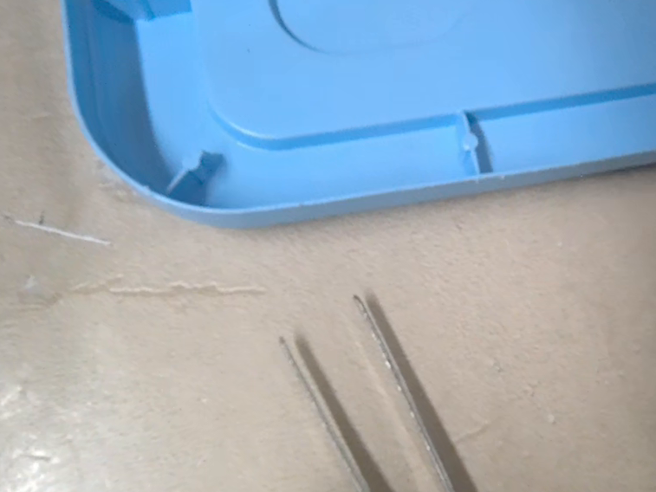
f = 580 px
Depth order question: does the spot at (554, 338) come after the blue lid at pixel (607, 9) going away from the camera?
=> no
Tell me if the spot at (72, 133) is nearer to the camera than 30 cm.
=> yes
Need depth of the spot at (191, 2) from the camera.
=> approximately 0.173 m
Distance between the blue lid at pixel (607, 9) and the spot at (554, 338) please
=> approximately 0.092 m
